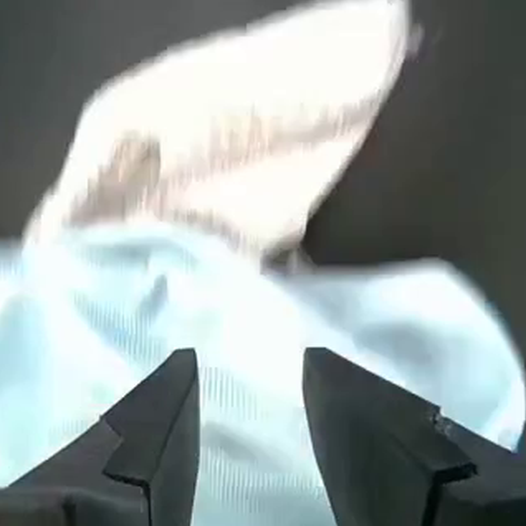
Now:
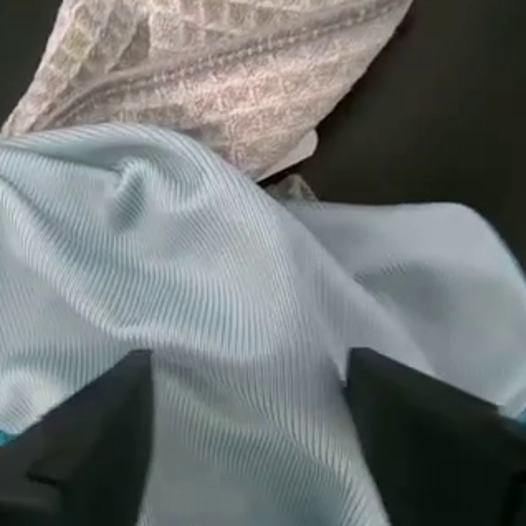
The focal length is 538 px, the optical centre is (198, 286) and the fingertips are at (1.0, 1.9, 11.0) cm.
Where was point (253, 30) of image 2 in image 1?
[249, 144]
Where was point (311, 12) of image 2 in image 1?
[296, 129]
